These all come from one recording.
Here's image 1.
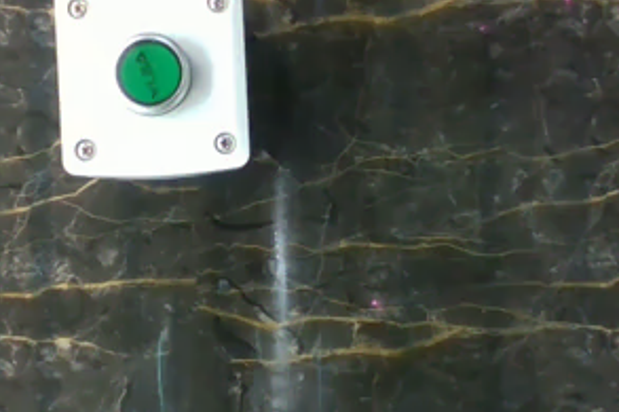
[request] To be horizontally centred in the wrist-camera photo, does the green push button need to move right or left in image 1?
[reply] right
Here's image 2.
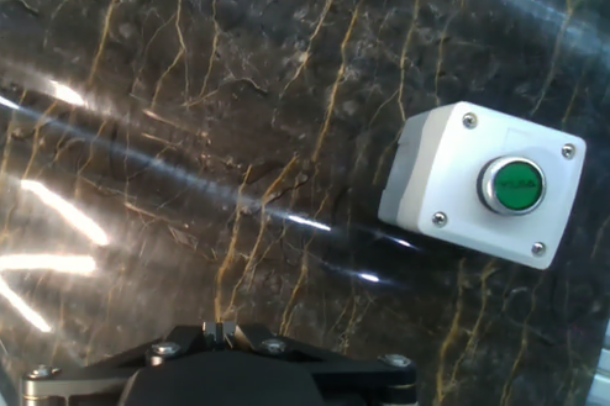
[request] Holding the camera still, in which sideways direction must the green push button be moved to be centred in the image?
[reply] left
